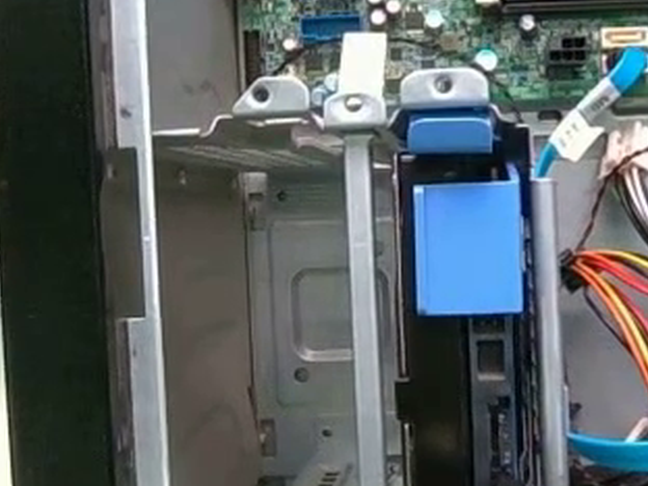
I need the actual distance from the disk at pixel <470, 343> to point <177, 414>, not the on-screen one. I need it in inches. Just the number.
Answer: 3.9
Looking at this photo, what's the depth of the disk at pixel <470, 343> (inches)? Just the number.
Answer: 6.5
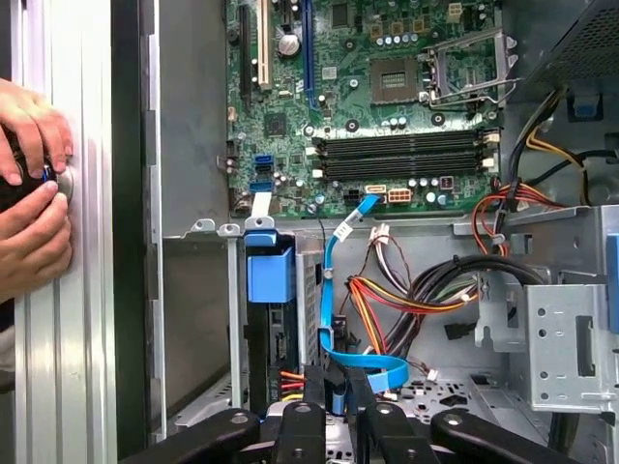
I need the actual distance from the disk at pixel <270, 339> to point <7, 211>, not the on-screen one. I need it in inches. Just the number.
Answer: 12.8
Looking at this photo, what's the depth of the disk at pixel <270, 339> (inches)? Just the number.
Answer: 8.5
